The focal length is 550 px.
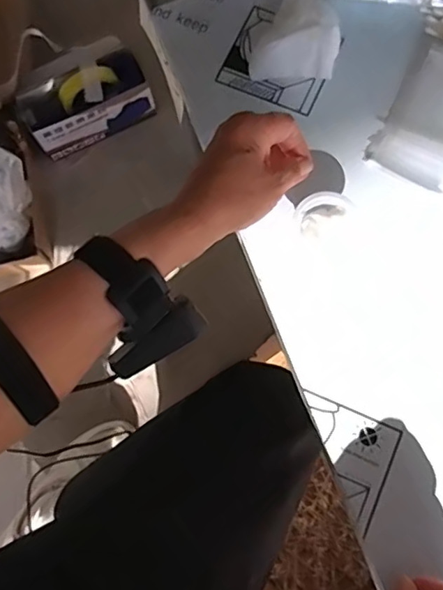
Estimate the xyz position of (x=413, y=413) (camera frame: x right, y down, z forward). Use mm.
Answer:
(151, 93, 427)

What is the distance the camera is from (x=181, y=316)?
15.06 inches

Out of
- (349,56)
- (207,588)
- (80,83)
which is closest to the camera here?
(207,588)

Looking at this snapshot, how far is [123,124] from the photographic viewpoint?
38.42 inches

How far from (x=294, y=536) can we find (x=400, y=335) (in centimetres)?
49.2

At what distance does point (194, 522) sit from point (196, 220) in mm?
236

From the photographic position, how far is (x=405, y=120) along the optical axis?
47.7cm

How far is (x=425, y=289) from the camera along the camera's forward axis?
0.439 m

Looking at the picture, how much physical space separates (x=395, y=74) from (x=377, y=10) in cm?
6.7

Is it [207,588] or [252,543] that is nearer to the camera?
[207,588]

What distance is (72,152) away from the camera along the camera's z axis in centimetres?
98.1

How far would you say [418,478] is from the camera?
0.418m

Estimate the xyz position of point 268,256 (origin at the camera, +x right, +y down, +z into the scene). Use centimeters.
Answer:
(4.0, -3.2, 45.5)

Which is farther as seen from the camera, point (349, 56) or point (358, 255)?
point (349, 56)

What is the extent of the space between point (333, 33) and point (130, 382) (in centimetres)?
61.0

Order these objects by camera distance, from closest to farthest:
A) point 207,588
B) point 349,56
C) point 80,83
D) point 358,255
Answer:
point 207,588 → point 358,255 → point 349,56 → point 80,83

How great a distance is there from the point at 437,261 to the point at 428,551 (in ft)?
0.735

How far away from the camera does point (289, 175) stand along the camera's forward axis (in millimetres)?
388

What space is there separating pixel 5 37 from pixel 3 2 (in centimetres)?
8.8

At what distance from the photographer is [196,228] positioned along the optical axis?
0.361m

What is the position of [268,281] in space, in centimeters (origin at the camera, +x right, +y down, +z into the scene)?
(4.0, -1.1, 45.4)

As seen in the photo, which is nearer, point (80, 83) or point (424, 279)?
point (424, 279)

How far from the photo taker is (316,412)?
1.420 ft
